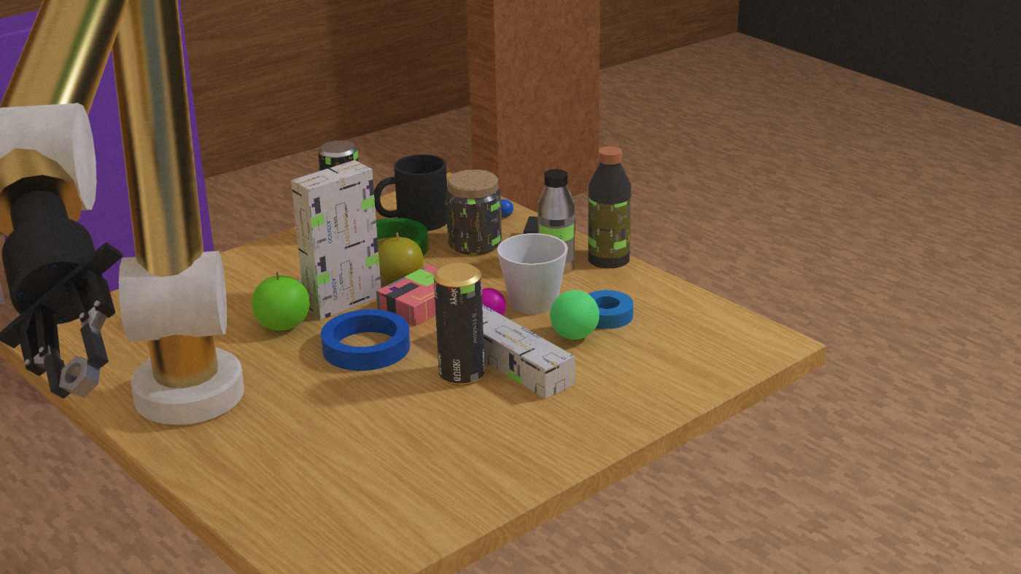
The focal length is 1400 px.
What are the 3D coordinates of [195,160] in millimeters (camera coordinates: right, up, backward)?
(-712, 286, -3154)

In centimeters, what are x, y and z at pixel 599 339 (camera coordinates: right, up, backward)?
(10.7, -6.4, -167.9)

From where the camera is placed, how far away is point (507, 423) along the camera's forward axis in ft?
4.998

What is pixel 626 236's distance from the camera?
1.830m

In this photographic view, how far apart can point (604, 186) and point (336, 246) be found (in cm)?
35.3

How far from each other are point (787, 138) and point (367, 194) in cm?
295.1

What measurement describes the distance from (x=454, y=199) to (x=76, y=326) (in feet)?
1.663

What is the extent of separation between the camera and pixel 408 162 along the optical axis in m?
1.974

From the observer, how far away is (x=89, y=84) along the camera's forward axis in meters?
1.251

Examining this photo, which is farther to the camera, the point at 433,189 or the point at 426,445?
the point at 433,189

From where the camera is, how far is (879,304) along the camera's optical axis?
347.0 centimetres

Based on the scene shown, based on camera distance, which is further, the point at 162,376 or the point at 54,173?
the point at 162,376

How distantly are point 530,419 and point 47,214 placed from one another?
1.972 feet

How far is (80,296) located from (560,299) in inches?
28.02

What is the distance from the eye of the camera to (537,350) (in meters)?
1.583

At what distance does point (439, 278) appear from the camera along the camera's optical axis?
5.055 ft

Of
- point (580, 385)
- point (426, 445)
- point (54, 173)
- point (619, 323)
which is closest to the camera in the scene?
point (54, 173)

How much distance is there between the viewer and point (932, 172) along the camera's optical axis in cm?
418.2

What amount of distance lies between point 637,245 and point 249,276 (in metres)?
2.069

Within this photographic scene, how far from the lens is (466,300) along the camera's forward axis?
1540mm

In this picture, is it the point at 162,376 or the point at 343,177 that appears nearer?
the point at 162,376

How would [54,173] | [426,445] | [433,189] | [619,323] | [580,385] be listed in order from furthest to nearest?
[433,189] > [619,323] > [580,385] > [426,445] > [54,173]

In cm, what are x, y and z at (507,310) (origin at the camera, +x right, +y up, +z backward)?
(-0.4, -3.0, -174.7)
